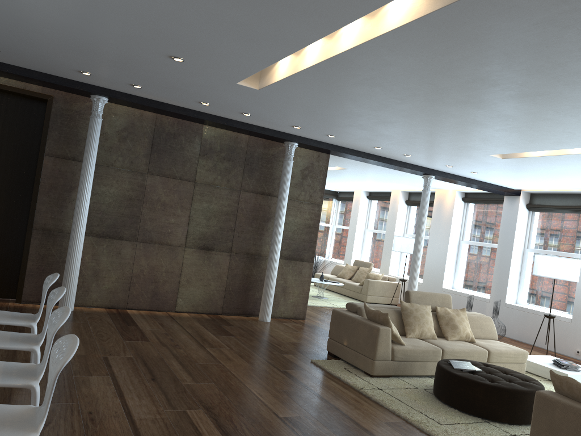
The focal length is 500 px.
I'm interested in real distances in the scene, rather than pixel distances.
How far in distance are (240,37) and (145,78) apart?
2169mm

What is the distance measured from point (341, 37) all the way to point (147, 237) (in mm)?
4507

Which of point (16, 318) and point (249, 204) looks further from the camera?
point (249, 204)

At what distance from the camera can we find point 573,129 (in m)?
5.27

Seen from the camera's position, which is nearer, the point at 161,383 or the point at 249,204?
the point at 161,383

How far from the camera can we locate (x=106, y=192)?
280 inches

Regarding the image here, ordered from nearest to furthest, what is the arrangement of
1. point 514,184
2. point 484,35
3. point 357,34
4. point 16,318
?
point 484,35, point 357,34, point 16,318, point 514,184

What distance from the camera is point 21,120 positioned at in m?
6.81

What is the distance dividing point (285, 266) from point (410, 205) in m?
6.40

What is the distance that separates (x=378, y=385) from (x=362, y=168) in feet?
19.5

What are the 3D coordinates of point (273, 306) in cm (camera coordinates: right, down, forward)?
(-29, 147, 840)

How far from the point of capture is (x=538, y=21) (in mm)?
3062

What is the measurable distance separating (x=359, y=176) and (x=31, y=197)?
729 centimetres

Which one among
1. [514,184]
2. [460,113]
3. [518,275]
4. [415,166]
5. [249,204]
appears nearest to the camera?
[460,113]

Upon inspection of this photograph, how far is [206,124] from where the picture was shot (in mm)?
7630

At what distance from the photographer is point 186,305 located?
304 inches

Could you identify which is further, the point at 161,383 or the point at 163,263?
the point at 163,263

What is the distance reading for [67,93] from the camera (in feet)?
22.4

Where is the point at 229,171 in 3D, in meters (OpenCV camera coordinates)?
(-0.96, -0.73, 7.94)

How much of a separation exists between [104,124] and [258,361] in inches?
156

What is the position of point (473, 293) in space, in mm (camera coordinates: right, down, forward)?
(4178, 1716, 11488)

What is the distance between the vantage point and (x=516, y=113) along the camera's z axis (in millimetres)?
5027

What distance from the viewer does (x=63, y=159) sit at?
6.85 metres
